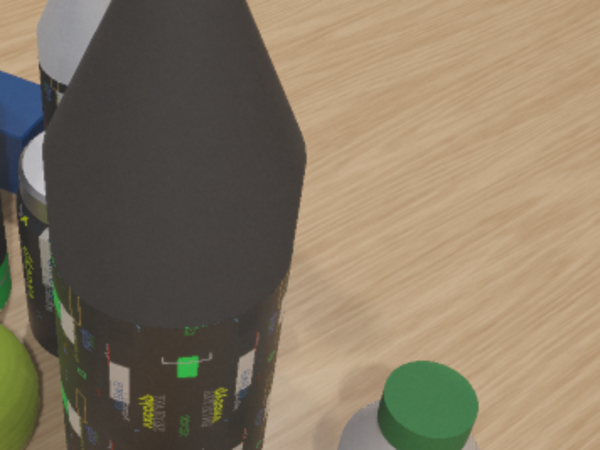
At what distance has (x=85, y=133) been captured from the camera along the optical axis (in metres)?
0.271

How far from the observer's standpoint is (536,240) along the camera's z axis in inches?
22.02

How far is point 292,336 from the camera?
49.5 centimetres

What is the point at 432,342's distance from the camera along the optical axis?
0.502 m

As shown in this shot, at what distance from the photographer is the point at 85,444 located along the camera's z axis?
0.358 m

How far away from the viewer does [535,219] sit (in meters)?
0.570
